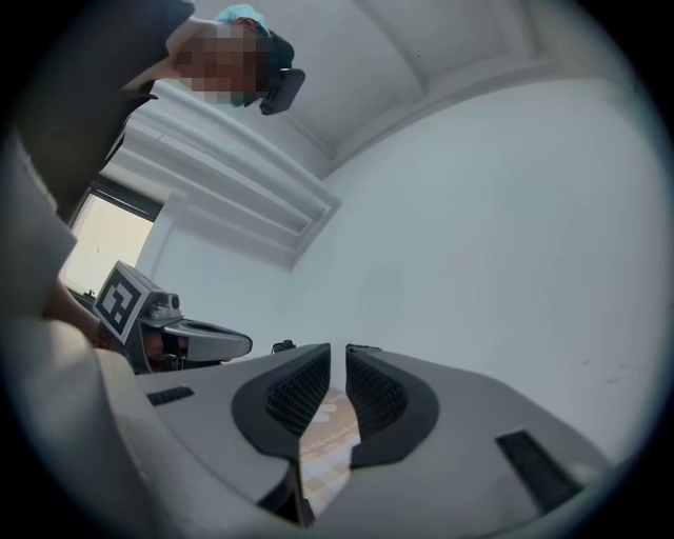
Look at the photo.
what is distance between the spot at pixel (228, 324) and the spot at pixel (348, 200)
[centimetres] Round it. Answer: 120
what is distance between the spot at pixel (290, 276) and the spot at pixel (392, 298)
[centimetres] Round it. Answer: 93
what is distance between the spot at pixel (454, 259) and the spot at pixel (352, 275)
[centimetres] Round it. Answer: 49
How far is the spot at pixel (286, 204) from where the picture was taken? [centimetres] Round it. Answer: 123
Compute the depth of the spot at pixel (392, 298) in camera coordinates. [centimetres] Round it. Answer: 64
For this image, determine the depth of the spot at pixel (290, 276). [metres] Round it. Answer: 1.32
